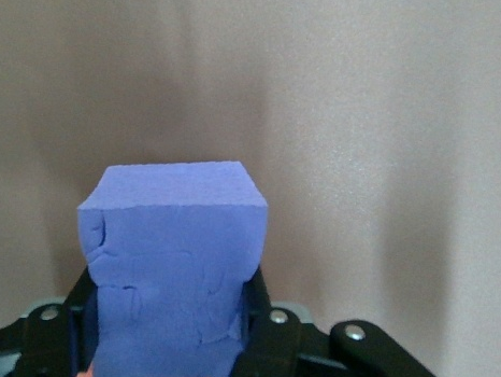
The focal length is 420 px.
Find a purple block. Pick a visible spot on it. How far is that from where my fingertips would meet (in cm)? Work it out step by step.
Where the fingertips would meet: at (175, 293), depth ≈ 16.4 cm
Purple block: at (172, 233), depth ≈ 13.0 cm
Forward = object depth − fingertip depth = 13.0 − 16.4 = -3.4 cm
Right of the fingertips ≈ 0.1 cm
Down from the fingertips ≈ -3.2 cm
Distance = √(forward² + right² + down²) = √((-3.4)² + 0.1² + (-3.2)²) = 4.7 cm
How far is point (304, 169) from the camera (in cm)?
18.8
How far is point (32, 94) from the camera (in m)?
0.187
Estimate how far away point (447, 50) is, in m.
0.171
